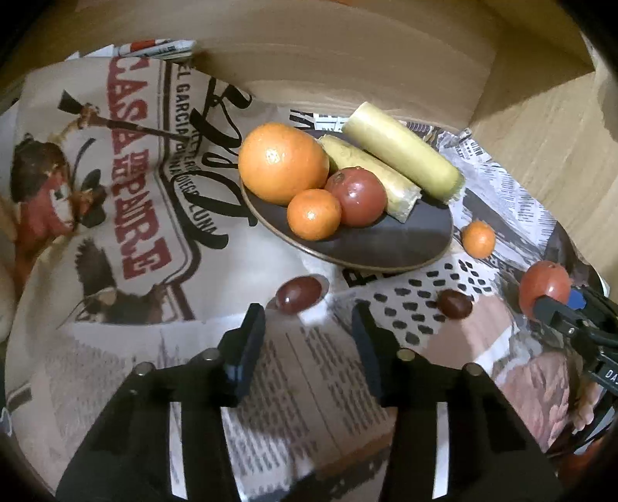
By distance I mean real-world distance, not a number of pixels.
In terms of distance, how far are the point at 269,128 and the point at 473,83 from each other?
446 mm

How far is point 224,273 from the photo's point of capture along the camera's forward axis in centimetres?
14.4

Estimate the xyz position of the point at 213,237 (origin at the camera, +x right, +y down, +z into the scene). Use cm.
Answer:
(-6.8, -0.8, 15.9)

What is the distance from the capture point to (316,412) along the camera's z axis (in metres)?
0.096

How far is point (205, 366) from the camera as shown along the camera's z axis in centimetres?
6.8

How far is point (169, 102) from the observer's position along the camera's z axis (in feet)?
0.493

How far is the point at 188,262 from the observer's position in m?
0.143

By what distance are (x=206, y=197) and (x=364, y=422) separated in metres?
0.189

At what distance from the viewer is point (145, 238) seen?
0.478 feet

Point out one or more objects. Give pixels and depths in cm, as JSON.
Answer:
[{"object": "loose small orange", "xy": [479, 238], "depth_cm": 17.7}, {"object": "dark grape", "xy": [299, 294], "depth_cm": 12.7}, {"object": "red tomato", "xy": [356, 196], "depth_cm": 15.2}, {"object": "dark plate", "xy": [406, 243], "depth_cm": 17.4}]

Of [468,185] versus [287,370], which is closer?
[287,370]

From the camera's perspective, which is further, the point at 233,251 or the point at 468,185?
the point at 468,185

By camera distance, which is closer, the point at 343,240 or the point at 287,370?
the point at 287,370

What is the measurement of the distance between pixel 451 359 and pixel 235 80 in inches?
14.52

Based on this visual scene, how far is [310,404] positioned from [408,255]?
0.386 ft

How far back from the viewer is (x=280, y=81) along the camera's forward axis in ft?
0.860

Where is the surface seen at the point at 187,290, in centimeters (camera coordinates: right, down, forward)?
(-7.4, 2.6, 13.0)

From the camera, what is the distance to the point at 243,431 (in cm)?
8.3
